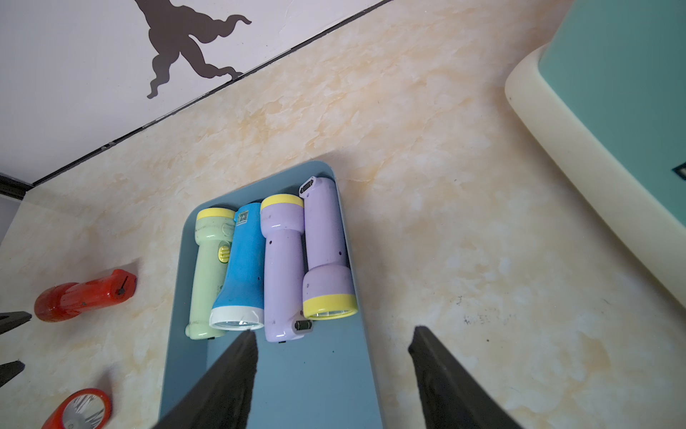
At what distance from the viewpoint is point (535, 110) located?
185 mm

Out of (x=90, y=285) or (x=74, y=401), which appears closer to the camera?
(x=74, y=401)

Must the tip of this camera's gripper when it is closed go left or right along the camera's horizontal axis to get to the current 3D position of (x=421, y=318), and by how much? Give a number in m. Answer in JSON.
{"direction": "right", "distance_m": 0.070}

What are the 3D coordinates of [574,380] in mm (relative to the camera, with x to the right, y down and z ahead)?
(155, 104, 155)

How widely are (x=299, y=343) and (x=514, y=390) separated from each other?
0.165 metres

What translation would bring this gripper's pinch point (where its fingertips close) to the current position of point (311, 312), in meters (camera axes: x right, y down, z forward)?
(-0.019, 0.024, 0.091)

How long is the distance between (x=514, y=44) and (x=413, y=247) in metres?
0.240

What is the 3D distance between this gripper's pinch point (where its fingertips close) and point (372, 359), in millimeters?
120

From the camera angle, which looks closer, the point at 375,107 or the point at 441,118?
the point at 441,118

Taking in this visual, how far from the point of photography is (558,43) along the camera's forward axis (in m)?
0.161

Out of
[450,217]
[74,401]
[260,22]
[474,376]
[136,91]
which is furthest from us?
[136,91]

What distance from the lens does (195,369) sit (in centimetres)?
23.3

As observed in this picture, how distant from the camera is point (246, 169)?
1.115 feet

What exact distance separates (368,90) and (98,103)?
53.3cm

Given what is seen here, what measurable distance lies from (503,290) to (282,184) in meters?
0.221

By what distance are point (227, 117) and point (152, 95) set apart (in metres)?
0.194

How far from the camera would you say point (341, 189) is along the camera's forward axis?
0.887 feet

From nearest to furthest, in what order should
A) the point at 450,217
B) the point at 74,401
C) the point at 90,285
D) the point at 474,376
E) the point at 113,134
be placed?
the point at 474,376 < the point at 450,217 < the point at 74,401 < the point at 90,285 < the point at 113,134

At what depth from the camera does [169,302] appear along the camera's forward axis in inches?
11.73

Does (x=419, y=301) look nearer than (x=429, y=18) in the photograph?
Yes

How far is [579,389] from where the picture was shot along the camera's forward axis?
15.3 centimetres

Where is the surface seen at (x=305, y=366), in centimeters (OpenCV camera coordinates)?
(-2.6, 13.0, 21.2)

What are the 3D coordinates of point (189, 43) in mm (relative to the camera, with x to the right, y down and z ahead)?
(-248, -261, 409)

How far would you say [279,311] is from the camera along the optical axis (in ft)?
0.658

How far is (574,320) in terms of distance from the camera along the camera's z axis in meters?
0.165

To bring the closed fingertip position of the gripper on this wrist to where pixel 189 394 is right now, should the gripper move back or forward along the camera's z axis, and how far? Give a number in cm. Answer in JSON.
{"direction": "back", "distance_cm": 3.0}

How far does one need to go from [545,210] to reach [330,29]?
1.337ft
